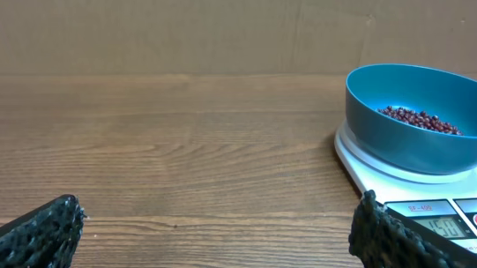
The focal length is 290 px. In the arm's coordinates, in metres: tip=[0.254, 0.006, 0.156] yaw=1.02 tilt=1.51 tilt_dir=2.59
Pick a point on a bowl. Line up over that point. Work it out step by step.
Bowl: at (419, 118)
Spot straight below the gripper: below the picture
Gap right in the picture ≈ 0.259 m
Gap up in the picture ≈ 0.249 m
Picture right, in the arm's axes = (cos(yaw), sin(yaw)) = (cos(1.02), sin(1.02)) = (0.523, 0.852)
Picture up, in the arm's axes = (-sin(yaw), cos(yaw)) = (-0.852, 0.523)
Move = gap right × picture right + gap up × picture up = 0.259 × (0.523, 0.852) + 0.249 × (-0.852, 0.523) = (-0.077, 0.351) m
New position = tip + move = (0.254, 0.006) + (-0.077, 0.351) = (0.177, 0.357) m
Distance to move = √((-0.077)² + 0.351²) = 0.359 m
Lined up already (within 0.02 m)? 0.359 ≥ 0.02, so no
